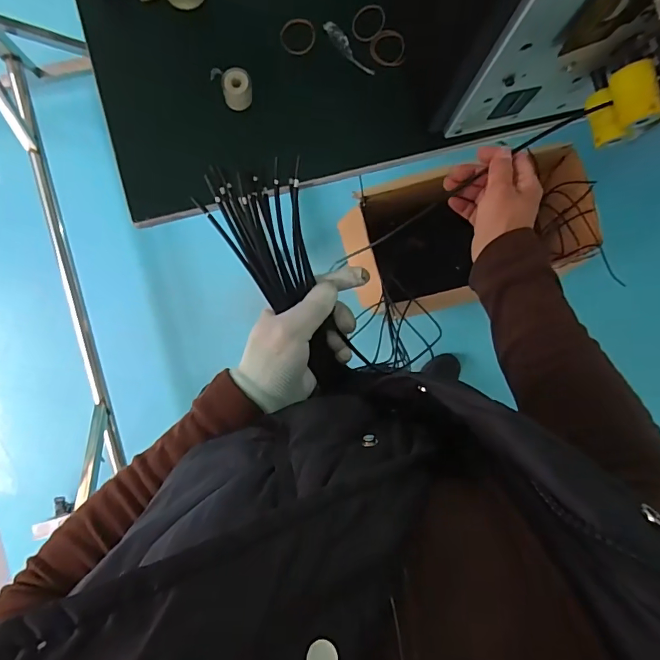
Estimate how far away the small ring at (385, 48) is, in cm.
55.4
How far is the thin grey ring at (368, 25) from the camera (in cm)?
55.0
